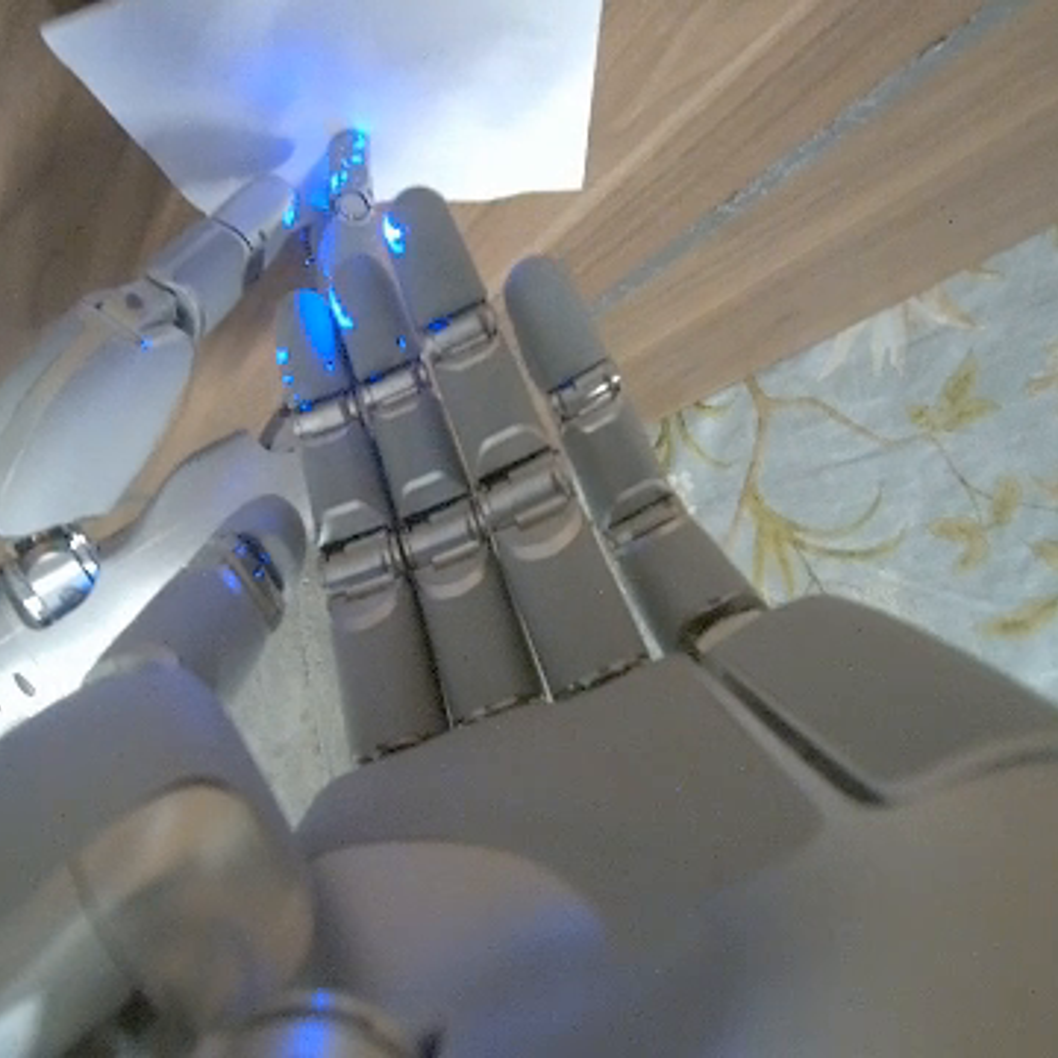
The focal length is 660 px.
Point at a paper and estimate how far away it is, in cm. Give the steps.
Pixel: (233, 77)
Opposite edges: (107, 105), (589, 105)
Span in pixels = 589 - 107 = 482 px
Actual span ≈ 14.8 cm
Depth = focal length · actual span / span in pixels = 660 · 14.8 / 482 = 20.3 cm
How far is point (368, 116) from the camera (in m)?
0.21
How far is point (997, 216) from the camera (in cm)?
38.7
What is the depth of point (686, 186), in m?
0.29
